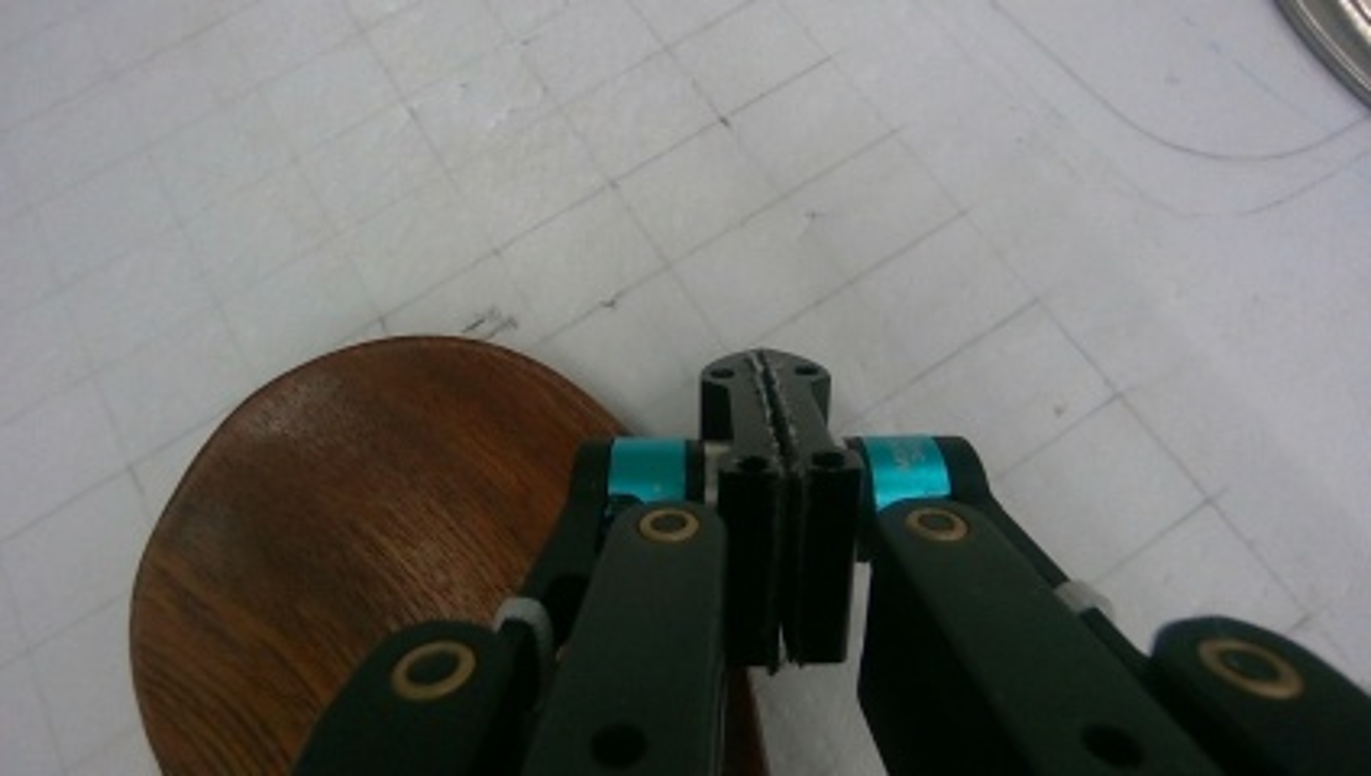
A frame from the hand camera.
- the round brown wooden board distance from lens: 10.5 cm
